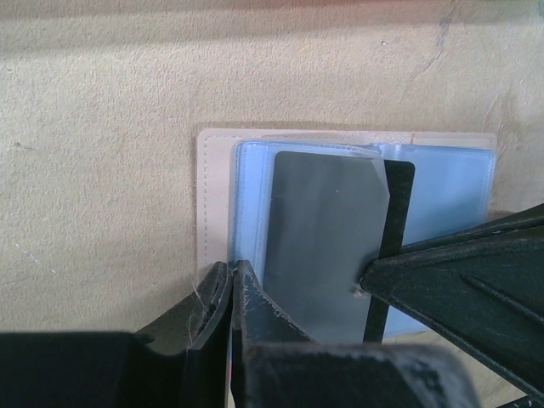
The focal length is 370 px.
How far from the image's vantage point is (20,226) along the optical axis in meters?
0.120

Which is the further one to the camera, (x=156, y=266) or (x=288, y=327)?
(x=156, y=266)

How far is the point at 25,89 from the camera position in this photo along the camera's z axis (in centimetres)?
11.4

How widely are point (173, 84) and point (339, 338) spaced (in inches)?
5.34

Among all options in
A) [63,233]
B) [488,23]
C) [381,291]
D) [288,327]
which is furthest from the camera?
[488,23]

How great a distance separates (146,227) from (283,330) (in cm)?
7.9

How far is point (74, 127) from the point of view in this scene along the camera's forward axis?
0.122m

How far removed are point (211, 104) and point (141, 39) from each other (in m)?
0.033

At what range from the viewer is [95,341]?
0.103 feet

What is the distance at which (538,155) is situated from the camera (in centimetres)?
22.1

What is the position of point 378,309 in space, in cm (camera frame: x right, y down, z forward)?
(5.2, 5.2, 18.1)

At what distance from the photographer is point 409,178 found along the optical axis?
17.3 centimetres

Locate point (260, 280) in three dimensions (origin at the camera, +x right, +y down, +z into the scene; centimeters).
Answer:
(-0.5, 3.3, 15.5)

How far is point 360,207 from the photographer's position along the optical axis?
165 mm

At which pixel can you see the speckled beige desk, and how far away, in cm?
(57,170), 12.2 cm

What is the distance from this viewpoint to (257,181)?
14.7 cm

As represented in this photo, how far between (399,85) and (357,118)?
27 mm

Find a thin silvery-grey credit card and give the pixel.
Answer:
(320,238)

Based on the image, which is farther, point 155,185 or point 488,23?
point 488,23
